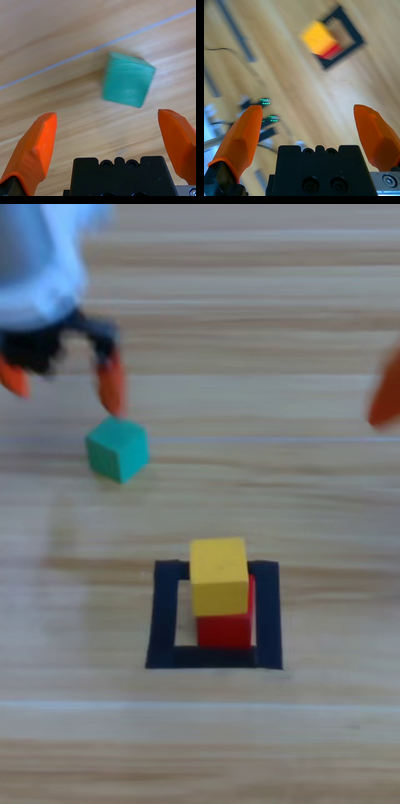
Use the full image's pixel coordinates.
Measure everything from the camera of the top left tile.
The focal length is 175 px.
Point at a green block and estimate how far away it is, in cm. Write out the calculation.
Location: (127, 79)
Edge pixels: (104, 74), (149, 85)
Size in pixels = √((149 − 104)² + (85 − 74)²) = 46 px
Physical size ≈ 4.5 cm
Distance from the camera = focal length × physical size / size in pixels = 175 × 4.5 / 46 = 17.1 cm
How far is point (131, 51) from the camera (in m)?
0.194
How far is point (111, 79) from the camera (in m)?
0.167
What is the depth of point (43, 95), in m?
0.215
